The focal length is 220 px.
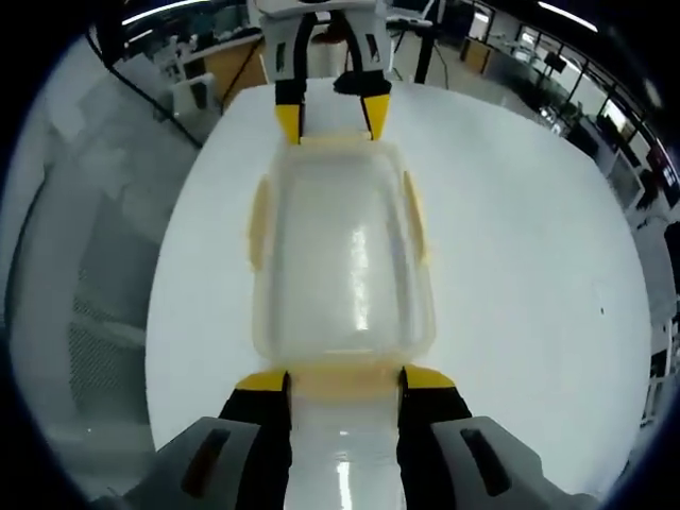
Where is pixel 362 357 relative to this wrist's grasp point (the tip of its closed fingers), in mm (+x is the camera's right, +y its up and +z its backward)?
(1, -4, -3)

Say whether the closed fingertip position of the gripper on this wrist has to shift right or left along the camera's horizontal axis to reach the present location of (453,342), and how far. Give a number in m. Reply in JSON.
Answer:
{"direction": "right", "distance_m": 0.078}

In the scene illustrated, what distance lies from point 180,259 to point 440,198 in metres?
0.277

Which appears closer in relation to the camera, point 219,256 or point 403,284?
point 403,284

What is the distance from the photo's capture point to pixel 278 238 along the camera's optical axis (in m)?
0.169

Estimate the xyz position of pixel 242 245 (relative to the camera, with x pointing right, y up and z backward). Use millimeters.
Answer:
(-91, 14, -191)

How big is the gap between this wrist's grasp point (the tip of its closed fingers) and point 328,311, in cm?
3.5

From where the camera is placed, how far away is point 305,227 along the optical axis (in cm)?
17.4

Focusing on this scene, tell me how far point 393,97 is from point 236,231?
345 millimetres

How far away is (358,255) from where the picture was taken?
0.541 ft

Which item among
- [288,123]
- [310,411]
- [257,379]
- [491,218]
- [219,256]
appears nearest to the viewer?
[257,379]

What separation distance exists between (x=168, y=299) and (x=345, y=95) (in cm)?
39.3

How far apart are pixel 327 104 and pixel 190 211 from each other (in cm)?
25.7

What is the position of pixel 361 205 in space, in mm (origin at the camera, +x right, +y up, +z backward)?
(16, 47, -185)

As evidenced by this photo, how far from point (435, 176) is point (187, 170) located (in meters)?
0.332

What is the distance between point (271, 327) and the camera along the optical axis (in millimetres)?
140

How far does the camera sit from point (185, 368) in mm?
144

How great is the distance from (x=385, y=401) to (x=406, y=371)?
6.9 cm

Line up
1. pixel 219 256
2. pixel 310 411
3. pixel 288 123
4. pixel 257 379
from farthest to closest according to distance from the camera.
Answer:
pixel 219 256
pixel 288 123
pixel 310 411
pixel 257 379

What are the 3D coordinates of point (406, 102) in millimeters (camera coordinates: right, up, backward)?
(110, 275, -306)

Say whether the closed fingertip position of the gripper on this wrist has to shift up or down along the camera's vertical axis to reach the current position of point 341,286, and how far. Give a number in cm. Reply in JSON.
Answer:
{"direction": "up", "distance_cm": 3.8}

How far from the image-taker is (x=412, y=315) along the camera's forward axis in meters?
0.148

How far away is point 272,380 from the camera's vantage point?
0.087 metres

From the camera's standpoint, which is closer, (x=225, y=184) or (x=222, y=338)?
(x=222, y=338)

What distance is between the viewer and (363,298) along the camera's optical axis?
5.93 inches

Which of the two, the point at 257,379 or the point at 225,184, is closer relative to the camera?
the point at 257,379

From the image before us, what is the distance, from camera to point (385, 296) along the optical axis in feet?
0.497
